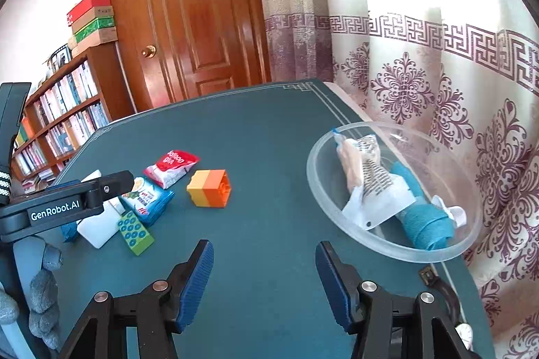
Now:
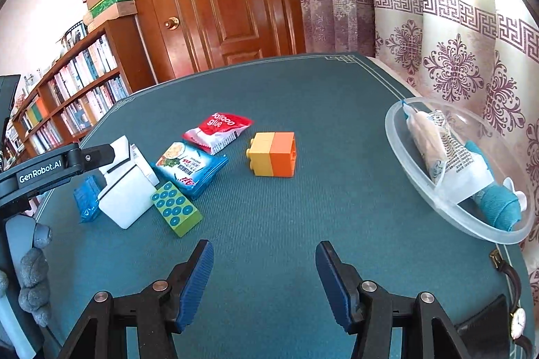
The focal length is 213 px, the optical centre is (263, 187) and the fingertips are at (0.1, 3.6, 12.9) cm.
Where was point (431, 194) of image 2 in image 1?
[340, 221]
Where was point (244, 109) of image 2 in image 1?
[204, 142]
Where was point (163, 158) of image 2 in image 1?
[127, 191]
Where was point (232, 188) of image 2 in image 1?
[177, 217]
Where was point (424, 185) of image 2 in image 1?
[333, 213]
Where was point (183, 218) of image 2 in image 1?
[138, 240]
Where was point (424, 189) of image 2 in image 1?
[332, 217]
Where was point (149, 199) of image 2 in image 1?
[116, 224]
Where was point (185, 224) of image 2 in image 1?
[140, 245]
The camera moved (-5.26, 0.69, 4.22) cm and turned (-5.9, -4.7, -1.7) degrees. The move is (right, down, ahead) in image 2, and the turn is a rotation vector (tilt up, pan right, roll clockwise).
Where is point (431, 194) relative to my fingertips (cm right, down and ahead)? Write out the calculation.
Same point in image 1: (340, 221)
Lens distortion: too large to triangulate
Depth ≈ 12.5 cm
Right of the camera ≈ 12.9 cm
Down from the camera ≈ 0.5 cm
From the fingertips = (right, down, depth) - fingertips = (12.9, 0.5, 12.5) - (0.1, 3.6, 12.9) = (12.8, -3.1, -0.4) cm
Would closing now pinch that exact spot? no
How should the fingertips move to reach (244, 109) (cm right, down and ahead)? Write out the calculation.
Same point in image 1: (204, 142)
Lens distortion: too large to triangulate
Depth ≈ 31.6 cm
Right of the camera ≈ -2.9 cm
Down from the camera ≈ -12.2 cm
From the fingertips = (right, down, depth) - fingertips = (-2.9, -12.2, 31.6) - (0.1, 3.6, 12.9) = (-3.0, -15.8, 18.7) cm
Would closing now pinch that exact spot? no
